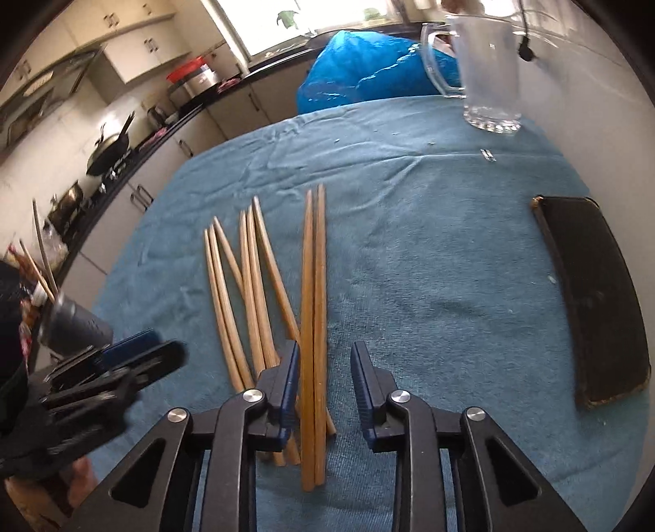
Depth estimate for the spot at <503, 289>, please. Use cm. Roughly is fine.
13 cm

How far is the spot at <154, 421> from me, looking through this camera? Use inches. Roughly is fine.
6 in

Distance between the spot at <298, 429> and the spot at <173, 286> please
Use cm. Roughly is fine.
20 cm

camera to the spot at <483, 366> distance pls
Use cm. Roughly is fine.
11 cm

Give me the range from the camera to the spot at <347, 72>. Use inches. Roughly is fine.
18 in

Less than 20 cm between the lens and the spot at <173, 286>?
no

